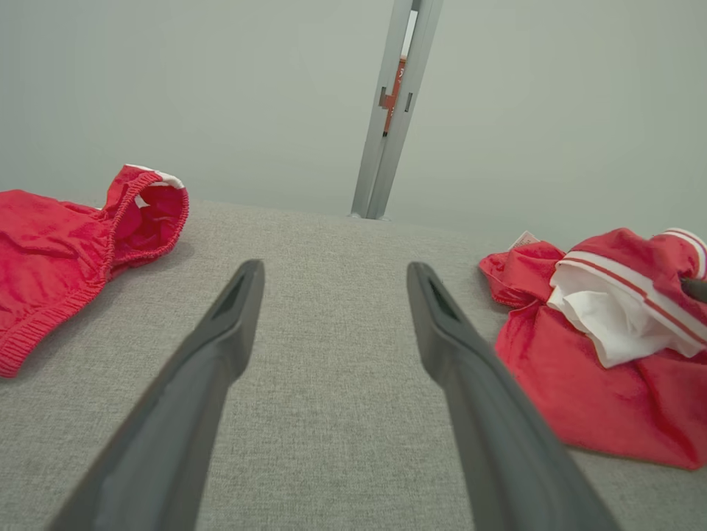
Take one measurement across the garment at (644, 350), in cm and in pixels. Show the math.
Real size ≈ 16.5 cm
Edge pixels: (625, 230), (662, 463)
Size in pixels = sqrt((662 - 625)^2 + (463 - 230)^2) = 236 px
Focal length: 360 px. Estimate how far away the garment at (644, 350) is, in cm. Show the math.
Depth = focal length * real size / size in pixels = 360 * 16.5 / 236 = 25.2 cm
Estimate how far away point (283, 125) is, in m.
0.693
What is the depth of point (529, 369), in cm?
24.1
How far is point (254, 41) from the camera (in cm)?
61.7
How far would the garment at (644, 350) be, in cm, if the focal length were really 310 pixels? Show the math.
Depth = focal length * real size / size in pixels = 310 * 16.5 / 236 = 21.7 cm
